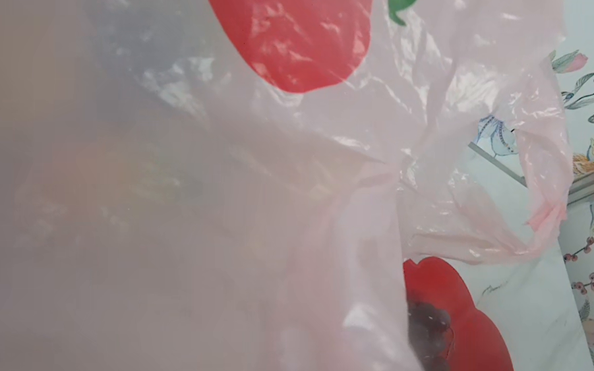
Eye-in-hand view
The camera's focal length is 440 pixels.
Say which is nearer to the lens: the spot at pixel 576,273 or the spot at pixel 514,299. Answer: spot at pixel 514,299
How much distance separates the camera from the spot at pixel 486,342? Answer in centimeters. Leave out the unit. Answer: 39.5
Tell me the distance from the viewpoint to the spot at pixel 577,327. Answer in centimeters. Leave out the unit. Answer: 65.2
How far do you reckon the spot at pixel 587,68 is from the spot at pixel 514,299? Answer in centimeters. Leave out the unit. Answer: 34.0
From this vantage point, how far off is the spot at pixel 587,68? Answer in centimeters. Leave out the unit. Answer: 57.7
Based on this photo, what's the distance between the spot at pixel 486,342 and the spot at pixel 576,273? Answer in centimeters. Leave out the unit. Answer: 52.6
